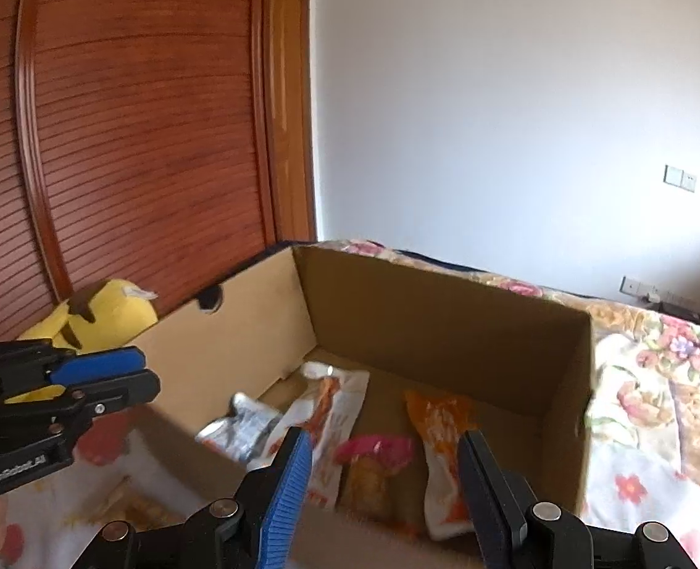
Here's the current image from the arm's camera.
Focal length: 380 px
| the point at 393,23 distance from lens | 1.62 meters |
| farther from camera (the point at 566,430 vs the point at 240,213) | the point at 240,213 |
| camera range gap the point at 562,100 over the point at 507,429 | 1.07 meters |
| camera range to the point at 633,89 | 1.16 meters |
